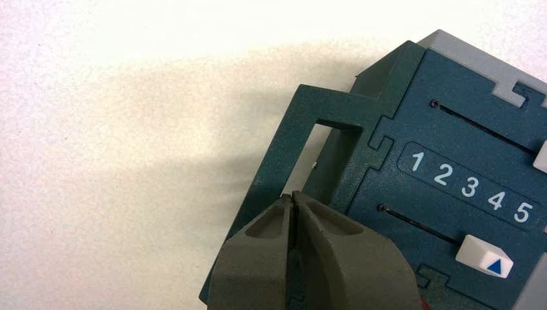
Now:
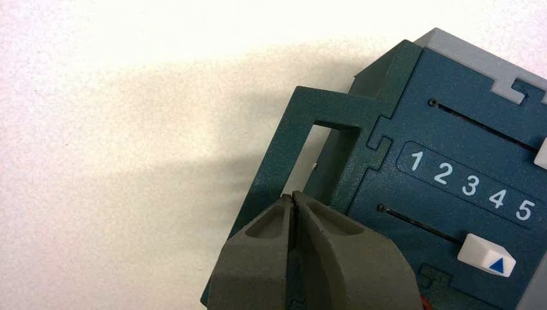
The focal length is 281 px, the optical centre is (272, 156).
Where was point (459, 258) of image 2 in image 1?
[457, 258]
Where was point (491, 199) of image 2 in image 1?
[490, 201]
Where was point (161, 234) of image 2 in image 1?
[159, 230]
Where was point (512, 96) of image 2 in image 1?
[513, 99]
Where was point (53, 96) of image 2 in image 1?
[53, 89]
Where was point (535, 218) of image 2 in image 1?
[532, 220]
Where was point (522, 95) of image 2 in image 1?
[523, 98]
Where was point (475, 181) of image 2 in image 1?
[474, 182]
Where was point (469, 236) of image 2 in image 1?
[468, 236]
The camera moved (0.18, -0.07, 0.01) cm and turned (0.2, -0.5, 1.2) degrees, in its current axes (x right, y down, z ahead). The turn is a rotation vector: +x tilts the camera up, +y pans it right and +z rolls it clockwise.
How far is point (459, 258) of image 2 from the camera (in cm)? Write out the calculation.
In image 1: (457, 258)
Lens distortion: small
Without the rotation = (457, 258) rotated by (-0.2, 0.5, -1.2) degrees = (463, 256)
Parallax in x = 463 - 459 = 4 px, too small to triangulate
Depth by eye ≈ 13.3 cm
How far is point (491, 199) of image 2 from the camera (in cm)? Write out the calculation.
In image 1: (490, 201)
Lens distortion: small
Without the rotation = (490, 201) rotated by (-0.2, 0.5, -1.2) degrees = (495, 198)
Parallax in x = 495 - 491 = 4 px, too small to triangulate
Depth by eye ≈ 13.5 cm
